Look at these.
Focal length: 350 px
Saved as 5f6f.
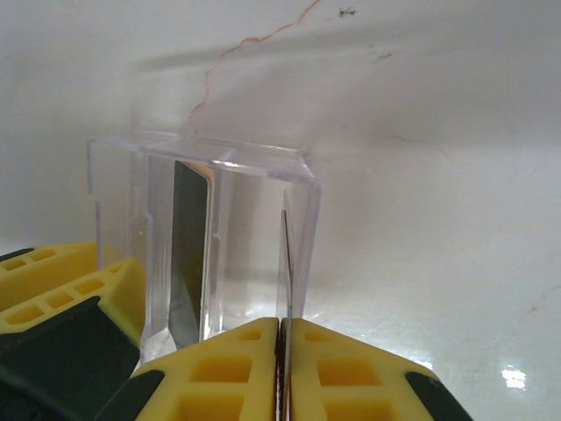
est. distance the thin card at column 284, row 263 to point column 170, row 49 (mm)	118
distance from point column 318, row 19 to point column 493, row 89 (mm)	74
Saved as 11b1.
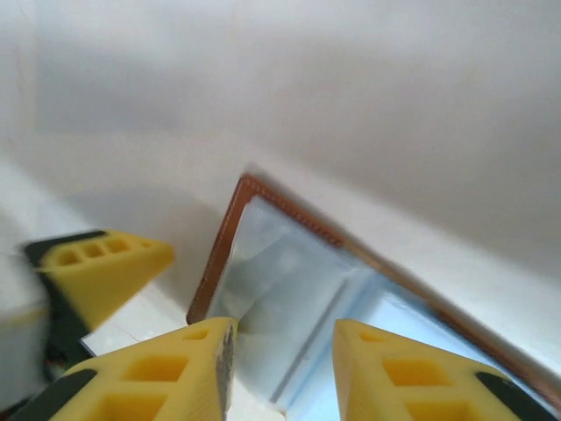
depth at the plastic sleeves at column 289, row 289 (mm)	167
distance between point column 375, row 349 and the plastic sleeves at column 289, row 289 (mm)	96
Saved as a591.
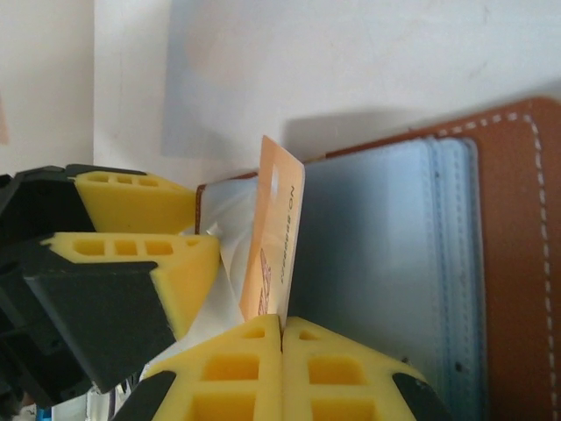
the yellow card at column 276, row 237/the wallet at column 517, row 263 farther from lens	yellow card
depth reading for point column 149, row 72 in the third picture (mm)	268
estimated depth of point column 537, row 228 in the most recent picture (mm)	60
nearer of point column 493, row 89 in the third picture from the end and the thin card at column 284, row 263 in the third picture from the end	point column 493, row 89 in the third picture from the end
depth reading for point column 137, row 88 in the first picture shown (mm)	177
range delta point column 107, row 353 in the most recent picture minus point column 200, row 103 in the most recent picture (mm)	-63
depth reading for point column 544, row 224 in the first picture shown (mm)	131
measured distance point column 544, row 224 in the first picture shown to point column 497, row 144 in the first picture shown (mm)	36
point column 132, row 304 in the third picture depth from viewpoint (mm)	120
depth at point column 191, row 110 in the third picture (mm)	197
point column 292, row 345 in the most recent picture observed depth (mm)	74
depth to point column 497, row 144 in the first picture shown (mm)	131
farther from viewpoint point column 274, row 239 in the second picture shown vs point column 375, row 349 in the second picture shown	point column 274, row 239 in the second picture shown
